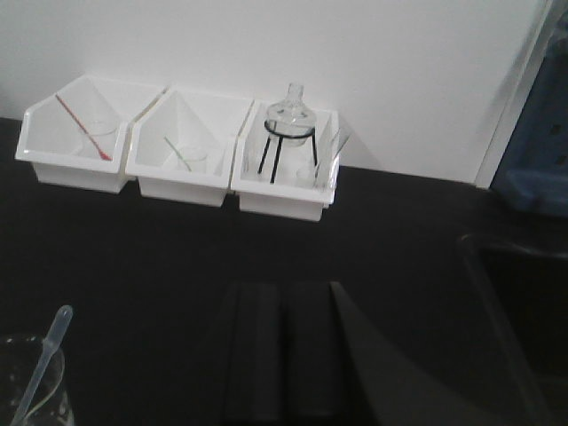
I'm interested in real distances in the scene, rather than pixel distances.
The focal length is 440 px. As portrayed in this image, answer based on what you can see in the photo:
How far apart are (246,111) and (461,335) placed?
0.487 m

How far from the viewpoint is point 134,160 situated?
0.635 metres

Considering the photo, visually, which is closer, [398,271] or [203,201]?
[398,271]

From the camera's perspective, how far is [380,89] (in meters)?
0.761

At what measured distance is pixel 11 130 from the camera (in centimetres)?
81.1

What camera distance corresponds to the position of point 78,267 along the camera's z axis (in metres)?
0.536

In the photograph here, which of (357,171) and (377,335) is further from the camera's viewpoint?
(357,171)

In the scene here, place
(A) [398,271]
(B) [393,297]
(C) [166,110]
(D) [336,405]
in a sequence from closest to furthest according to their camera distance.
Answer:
(D) [336,405] → (B) [393,297] → (A) [398,271] → (C) [166,110]

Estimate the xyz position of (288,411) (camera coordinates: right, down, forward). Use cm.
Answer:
(0.1, 3.6, 7.6)

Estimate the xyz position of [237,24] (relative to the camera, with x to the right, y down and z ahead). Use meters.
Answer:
(-0.076, -0.290, 0.722)

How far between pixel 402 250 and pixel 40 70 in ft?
2.292

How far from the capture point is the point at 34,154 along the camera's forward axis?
63.1 cm

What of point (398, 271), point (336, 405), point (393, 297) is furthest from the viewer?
point (398, 271)

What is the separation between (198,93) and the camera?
784mm

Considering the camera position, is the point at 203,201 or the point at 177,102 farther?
the point at 177,102

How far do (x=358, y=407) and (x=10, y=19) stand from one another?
894 millimetres

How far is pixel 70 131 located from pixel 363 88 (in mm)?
493

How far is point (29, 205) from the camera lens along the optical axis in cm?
63.0

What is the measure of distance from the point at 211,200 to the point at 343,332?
592 mm

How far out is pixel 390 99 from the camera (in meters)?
0.769

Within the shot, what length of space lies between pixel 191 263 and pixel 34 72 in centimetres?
50.8

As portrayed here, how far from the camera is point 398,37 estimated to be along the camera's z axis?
0.714 metres

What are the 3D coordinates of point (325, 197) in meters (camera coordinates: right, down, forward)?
(0.059, -0.004, 0.626)
